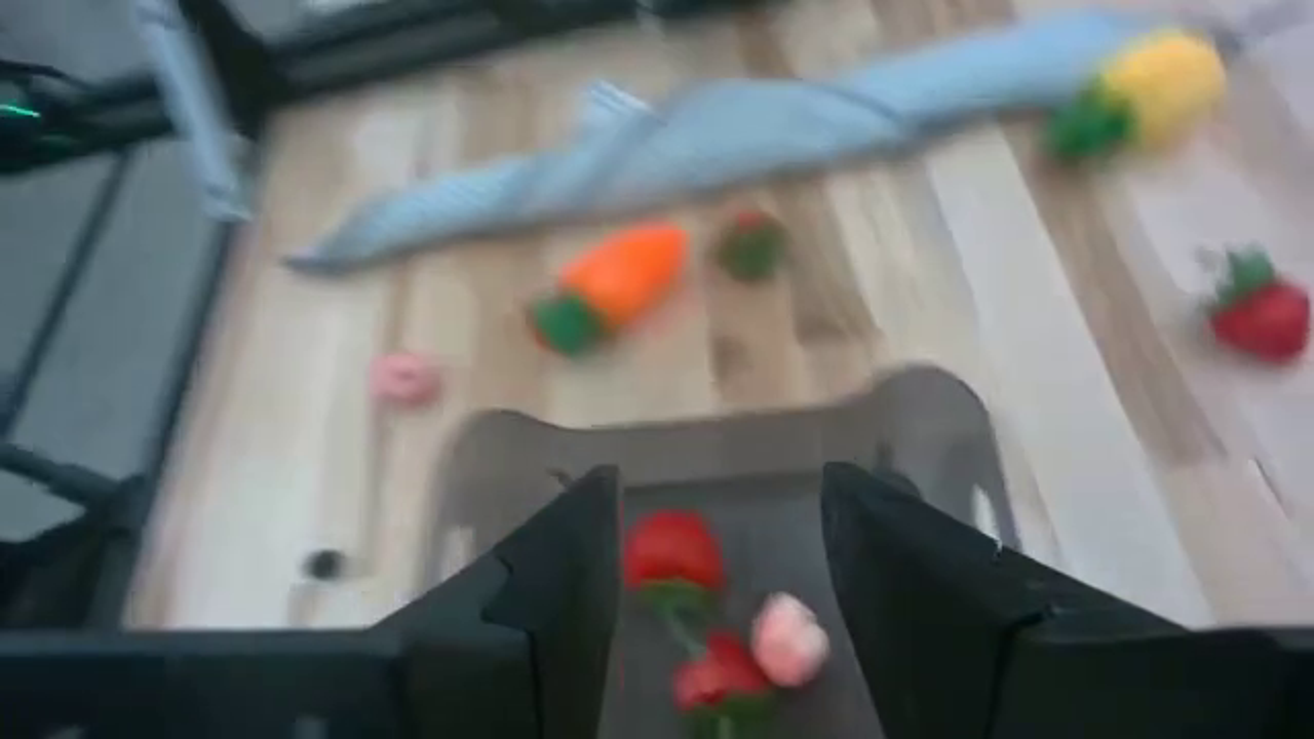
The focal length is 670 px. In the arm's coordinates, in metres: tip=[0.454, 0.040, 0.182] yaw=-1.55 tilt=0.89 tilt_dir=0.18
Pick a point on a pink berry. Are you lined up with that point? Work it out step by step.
Pink berry: pixel (791, 643)
Spot straight below the gripper: (773, 634)
Gap right in the picture ≈ 0.007 m
Gap up in the picture ≈ -0.004 m
Picture right, in the arm's axes = (cos(yaw), sin(yaw)) = (cos(-1.55), sin(-1.55)) = (0.021, -1.000)
Picture up, in the arm's axes = (-sin(yaw), cos(yaw)) = (1.000, 0.021)
Move = gap right * picture right + gap up * picture up = 0.007 * (0.021, -1.000) + (-0.004) * (1.000, 0.021) = (-0.004, -0.007) m
New position = tip + move = (0.454, 0.040) + (-0.004, -0.007) = (0.450, 0.033) m
Distance to move = sqrt((-0.004)^2 + (-0.007)^2) = 0.008 m
Lined up (within 0.02 m)? 0.008 < 0.02, so yes
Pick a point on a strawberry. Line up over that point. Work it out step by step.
Strawberry: pixel (1261, 306)
Spot straight below the gripper: (773, 634)
Gap right in the picture ≈ 0.205 m
Gap up in the picture ≈ 0.118 m
Picture right, in the arm's axes = (cos(yaw), sin(yaw)) = (cos(-1.55), sin(-1.55)) = (0.021, -1.000)
Picture up, in the arm's axes = (-sin(yaw), cos(yaw)) = (1.000, 0.021)
Move = gap right * picture right + gap up * picture up = 0.205 * (0.021, -1.000) + 0.118 * (1.000, 0.021) = (0.122, -0.203) m
New position = tip + move = (0.454, 0.040) + (0.122, -0.203) = (0.576, -0.163) m
Distance to move = sqrt(0.122^2 + (-0.203)^2) = 0.237 m
Already lined up (within 0.02 m)? 0.237 >= 0.02, so no
